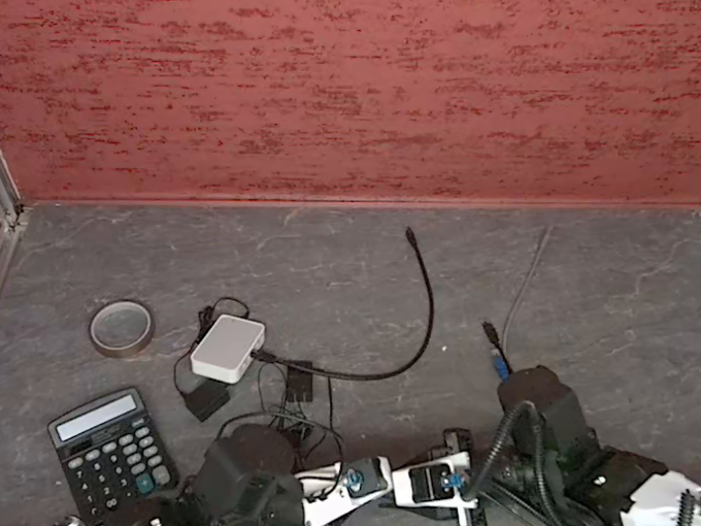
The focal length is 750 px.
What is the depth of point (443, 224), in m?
1.230
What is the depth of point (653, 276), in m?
1.158
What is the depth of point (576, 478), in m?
0.670
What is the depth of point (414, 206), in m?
1.266
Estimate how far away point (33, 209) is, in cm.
124.8
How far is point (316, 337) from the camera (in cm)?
107.9
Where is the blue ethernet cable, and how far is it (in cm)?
(501, 362), 104.1 cm
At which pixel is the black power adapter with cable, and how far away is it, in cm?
(205, 401), 99.0 cm
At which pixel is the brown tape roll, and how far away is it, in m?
(120, 327), 1.084 m
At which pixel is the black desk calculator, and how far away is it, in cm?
(111, 452), 92.9 cm
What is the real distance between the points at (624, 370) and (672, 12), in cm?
49.1
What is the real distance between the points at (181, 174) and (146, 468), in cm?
50.8
